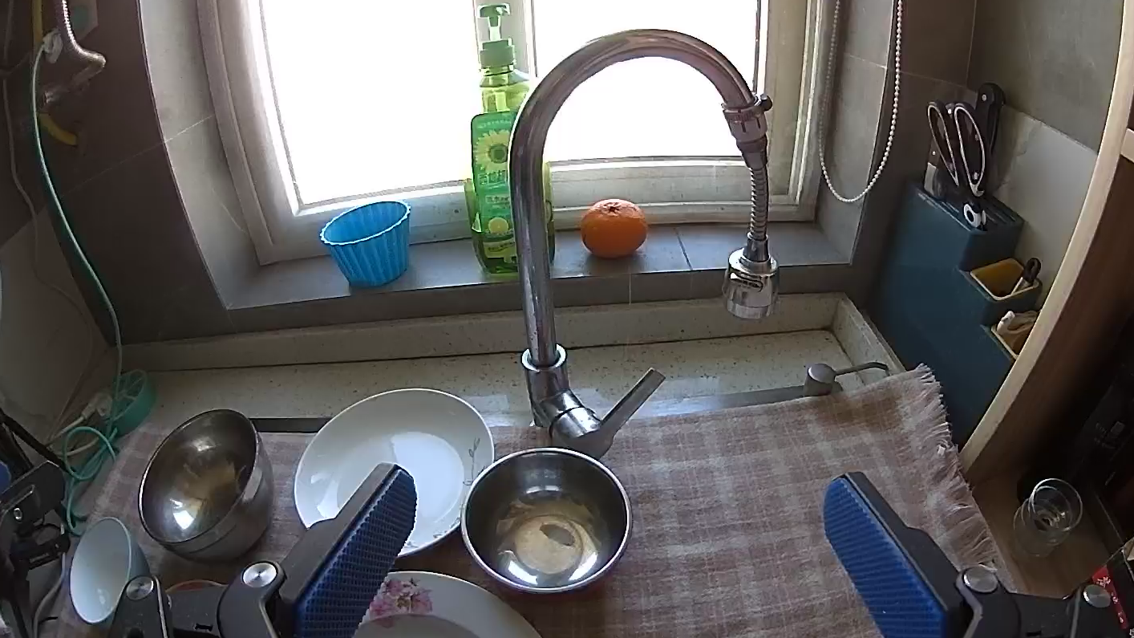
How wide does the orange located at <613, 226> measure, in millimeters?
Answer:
About 73 mm across.
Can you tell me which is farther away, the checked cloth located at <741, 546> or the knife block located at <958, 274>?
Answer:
The knife block sits farther back.
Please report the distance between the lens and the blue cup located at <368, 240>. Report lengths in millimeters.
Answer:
477 mm, roughly.
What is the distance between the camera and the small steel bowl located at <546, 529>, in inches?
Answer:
Approximately 13.2 in.
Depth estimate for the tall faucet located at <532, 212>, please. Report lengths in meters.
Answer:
About 0.313 m.
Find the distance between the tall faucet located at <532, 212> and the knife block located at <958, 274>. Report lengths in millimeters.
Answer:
Around 393 mm.
